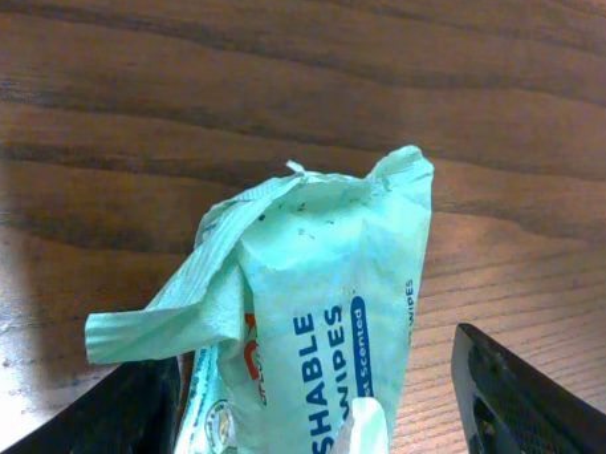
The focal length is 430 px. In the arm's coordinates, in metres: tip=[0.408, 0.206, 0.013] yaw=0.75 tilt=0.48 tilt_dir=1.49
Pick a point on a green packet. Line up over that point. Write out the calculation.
Green packet: at (285, 300)
Where the gripper would land: (302, 371)
Offset right in the picture ≈ -0.006 m
Offset up in the picture ≈ 0.019 m
Picture right, in the arm's axes = (cos(yaw), sin(yaw)) = (cos(0.75), sin(0.75)) = (0.732, 0.682)
Picture up, in the arm's axes = (-sin(yaw), cos(yaw)) = (-0.682, 0.732)
Move = offset right × picture right + offset up × picture up = -0.006 × (0.732, 0.682) + 0.019 × (-0.682, 0.732) = (-0.017, 0.010) m
Goal = tip + move = (0.408, 0.206) + (-0.017, 0.010) = (0.391, 0.216) m
Length of the move = √((-0.017)² + 0.010²) = 0.01972 m
Lined up before moving (within 0.02 m)? 0.01972 < 0.02, so yes
